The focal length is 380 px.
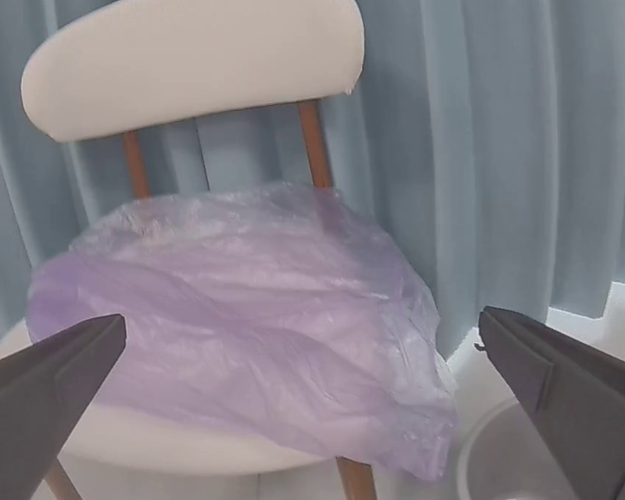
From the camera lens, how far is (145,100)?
483mm

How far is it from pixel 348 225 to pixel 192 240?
7.34 inches

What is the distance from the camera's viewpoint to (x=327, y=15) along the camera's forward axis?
38.4cm

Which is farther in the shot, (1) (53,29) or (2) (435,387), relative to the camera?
(1) (53,29)

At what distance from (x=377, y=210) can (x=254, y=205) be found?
0.346 m

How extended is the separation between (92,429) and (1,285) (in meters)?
0.689

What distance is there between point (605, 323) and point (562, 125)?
0.492 m

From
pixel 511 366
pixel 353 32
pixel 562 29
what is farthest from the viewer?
pixel 562 29

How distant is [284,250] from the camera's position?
427 mm

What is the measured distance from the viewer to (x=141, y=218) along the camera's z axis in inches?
17.34

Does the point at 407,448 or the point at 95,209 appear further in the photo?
the point at 95,209

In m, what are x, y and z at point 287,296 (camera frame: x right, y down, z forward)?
(-0.023, 0.044, 0.360)

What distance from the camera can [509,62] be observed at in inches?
21.36

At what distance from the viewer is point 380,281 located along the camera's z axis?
0.372m

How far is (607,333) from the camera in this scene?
2.536 feet

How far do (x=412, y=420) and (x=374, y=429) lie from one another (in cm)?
2.6

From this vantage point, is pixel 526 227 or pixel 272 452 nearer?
pixel 272 452

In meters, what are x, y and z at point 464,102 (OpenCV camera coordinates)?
(0.271, -0.244, 0.605)

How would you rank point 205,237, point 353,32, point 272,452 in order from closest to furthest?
point 272,452, point 353,32, point 205,237

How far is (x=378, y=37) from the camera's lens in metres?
0.551

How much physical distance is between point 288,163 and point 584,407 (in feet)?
2.060

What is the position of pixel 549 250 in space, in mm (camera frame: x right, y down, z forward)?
(440, 22, 662)

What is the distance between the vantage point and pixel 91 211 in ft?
2.013
